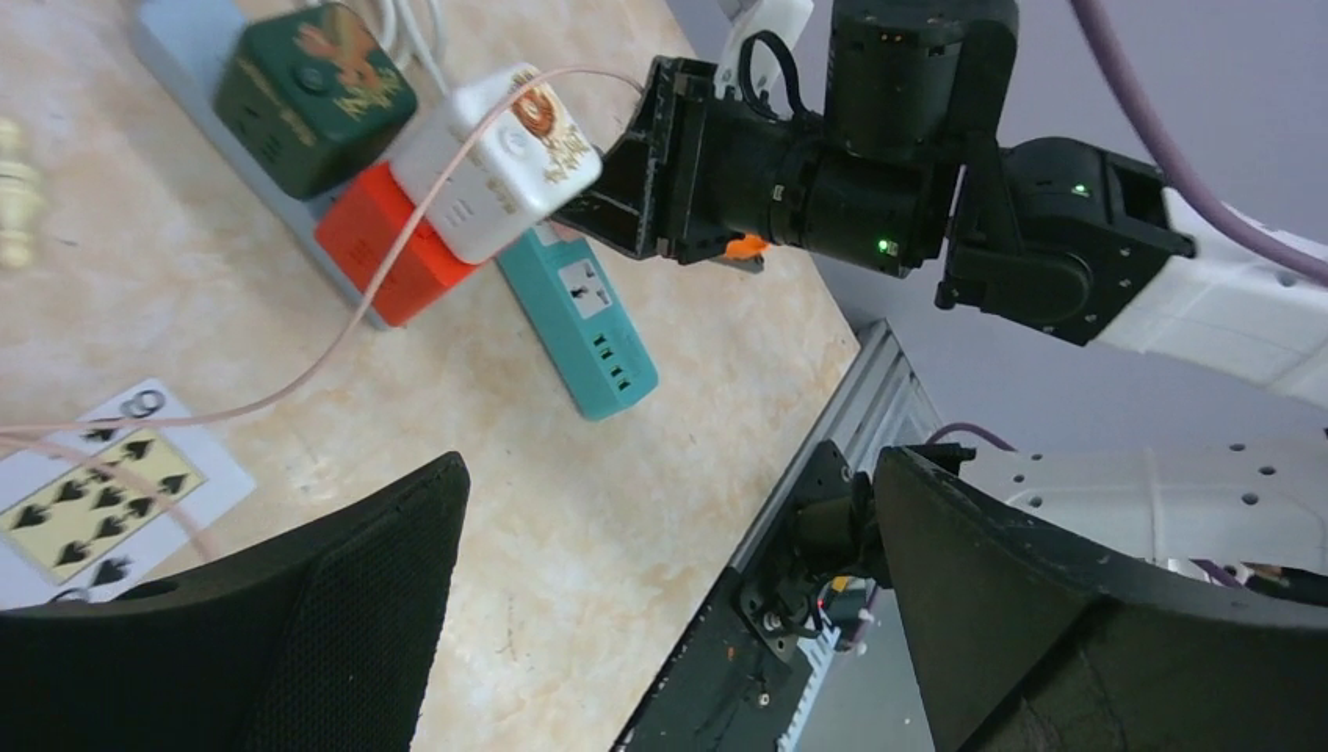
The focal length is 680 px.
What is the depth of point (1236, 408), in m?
0.63
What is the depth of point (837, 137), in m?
0.29
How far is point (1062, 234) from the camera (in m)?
0.27
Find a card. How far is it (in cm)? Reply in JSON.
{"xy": [90, 533], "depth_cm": 25.7}
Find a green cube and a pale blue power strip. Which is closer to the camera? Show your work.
Green cube: at (315, 94), depth ~ 27.4 cm
Pale blue power strip: at (550, 267), depth ~ 40.9 cm
Compare the depths: 27.4 < 40.9
Answer: green cube
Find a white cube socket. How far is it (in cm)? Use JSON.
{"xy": [533, 165], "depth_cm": 26.7}
